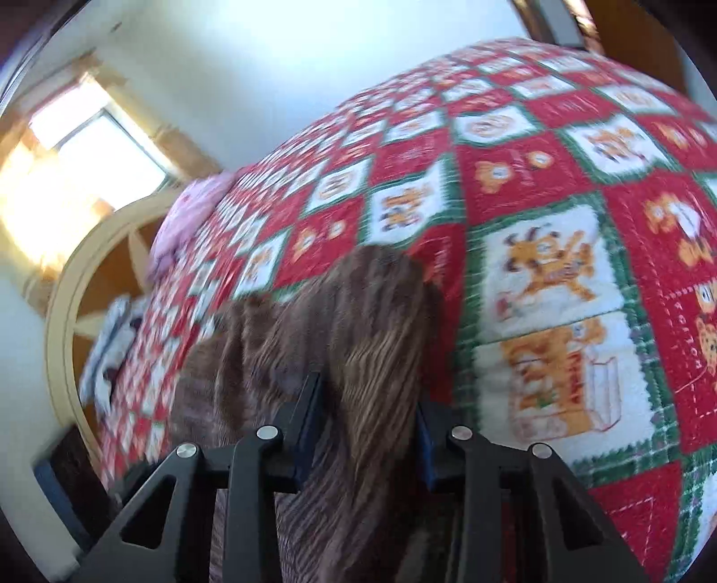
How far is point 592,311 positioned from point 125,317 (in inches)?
51.99

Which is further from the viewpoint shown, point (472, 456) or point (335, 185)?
point (335, 185)

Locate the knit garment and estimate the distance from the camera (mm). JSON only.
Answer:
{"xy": [341, 341], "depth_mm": 119}

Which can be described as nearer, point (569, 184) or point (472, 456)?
point (472, 456)

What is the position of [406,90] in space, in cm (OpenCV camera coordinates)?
(10.2, -50.1, 48.2)

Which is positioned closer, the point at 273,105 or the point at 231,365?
the point at 231,365

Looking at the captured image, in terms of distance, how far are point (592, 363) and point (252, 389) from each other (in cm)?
16.0

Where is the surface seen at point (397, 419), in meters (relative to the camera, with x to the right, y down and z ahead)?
(0.013, 0.040, 0.092)

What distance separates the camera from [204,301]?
1.313 ft

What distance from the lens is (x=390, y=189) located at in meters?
0.23

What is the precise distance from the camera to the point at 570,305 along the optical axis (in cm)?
9.4

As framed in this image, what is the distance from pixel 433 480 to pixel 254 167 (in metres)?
1.40

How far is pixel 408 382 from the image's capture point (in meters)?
0.10

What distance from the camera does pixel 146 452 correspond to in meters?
0.27

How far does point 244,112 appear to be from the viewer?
1.60m

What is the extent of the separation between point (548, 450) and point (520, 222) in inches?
4.83

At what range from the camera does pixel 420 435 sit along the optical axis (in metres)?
0.08

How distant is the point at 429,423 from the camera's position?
0.08 m
